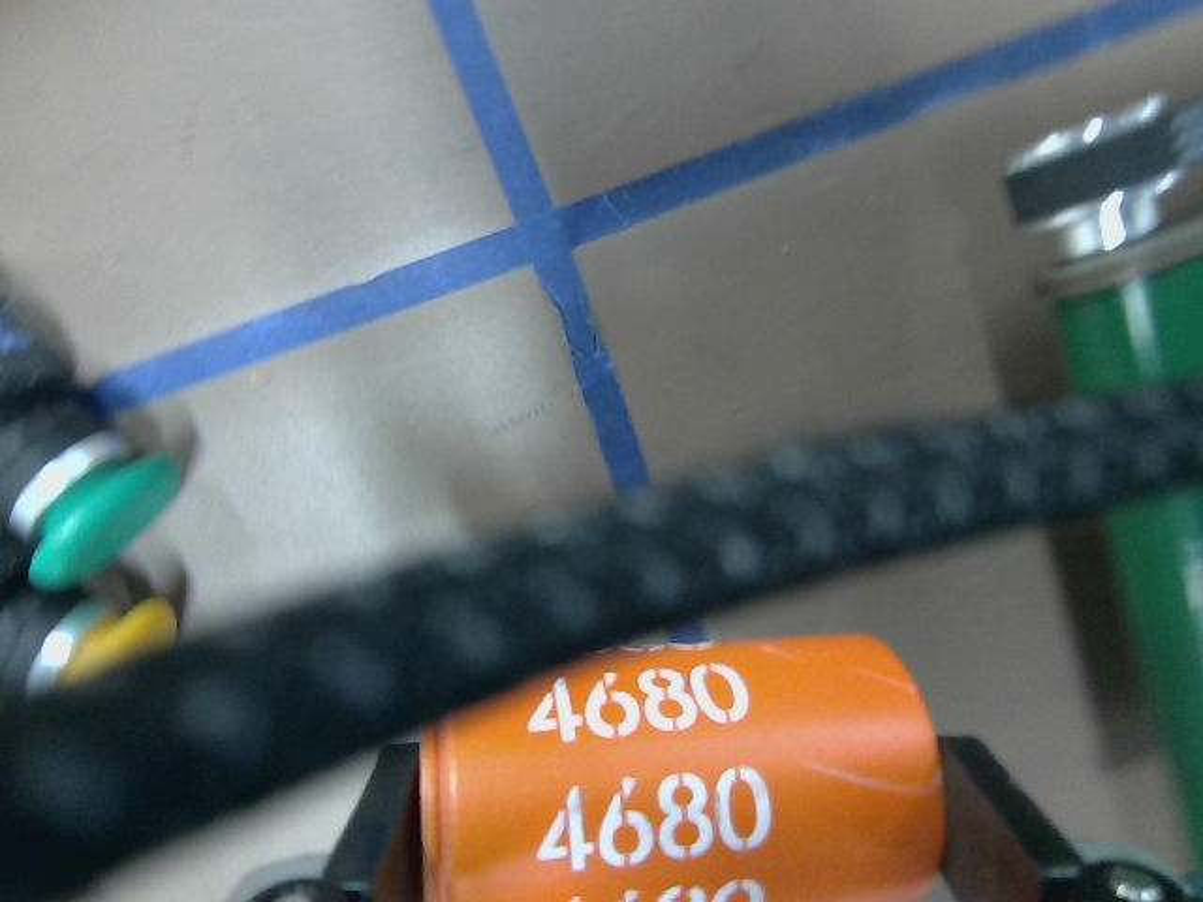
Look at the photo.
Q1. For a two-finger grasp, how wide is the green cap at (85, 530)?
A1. 0.021 m

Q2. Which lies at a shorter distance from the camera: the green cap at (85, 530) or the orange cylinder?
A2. the orange cylinder

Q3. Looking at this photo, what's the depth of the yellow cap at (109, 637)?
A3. 0.228 m

